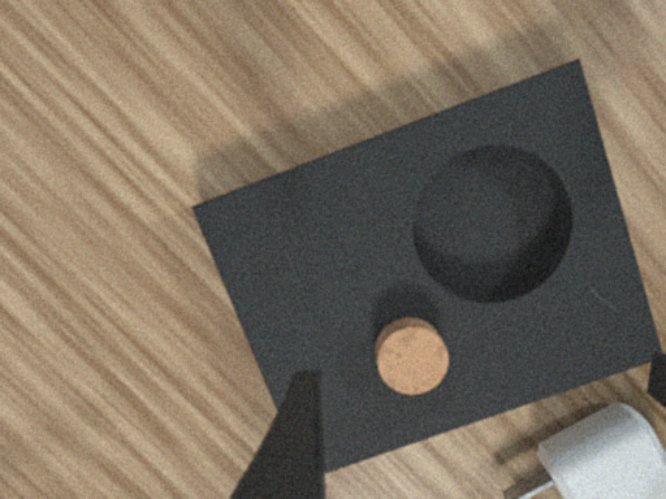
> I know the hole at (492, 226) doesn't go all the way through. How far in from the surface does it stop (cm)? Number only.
1
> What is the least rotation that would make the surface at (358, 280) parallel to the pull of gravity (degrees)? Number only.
90
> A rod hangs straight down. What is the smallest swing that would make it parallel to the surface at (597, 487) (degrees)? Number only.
90
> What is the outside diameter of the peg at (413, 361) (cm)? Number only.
2
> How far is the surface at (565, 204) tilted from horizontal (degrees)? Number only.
89
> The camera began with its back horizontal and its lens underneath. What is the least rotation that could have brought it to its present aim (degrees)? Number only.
10
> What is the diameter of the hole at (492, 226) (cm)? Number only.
4
